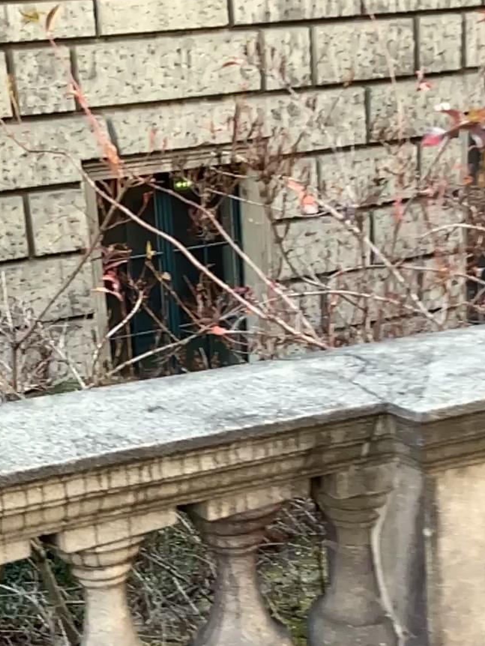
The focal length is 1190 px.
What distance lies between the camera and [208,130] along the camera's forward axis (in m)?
3.23

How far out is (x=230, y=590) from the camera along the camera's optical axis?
204 centimetres

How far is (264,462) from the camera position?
1905 mm

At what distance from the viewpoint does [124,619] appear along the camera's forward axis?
197 centimetres

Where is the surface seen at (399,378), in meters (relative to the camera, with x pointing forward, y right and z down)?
(2.03, 0.26, 0.09)

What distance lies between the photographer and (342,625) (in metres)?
2.21

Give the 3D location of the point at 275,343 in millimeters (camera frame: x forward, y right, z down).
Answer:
(2461, 67, 44)

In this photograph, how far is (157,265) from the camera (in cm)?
279

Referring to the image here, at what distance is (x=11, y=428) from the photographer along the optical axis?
5.88 feet

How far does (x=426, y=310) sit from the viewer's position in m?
2.36

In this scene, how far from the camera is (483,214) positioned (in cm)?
255
